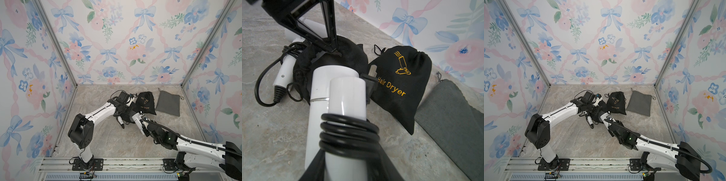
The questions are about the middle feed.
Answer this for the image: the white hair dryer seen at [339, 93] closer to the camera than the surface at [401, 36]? yes
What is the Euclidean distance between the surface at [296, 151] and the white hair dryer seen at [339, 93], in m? 0.192 m
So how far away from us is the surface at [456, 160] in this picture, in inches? 11.9 in
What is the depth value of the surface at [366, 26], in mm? 509 mm
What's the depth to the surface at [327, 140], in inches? 2.7 in
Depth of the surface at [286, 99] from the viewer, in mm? 223 mm
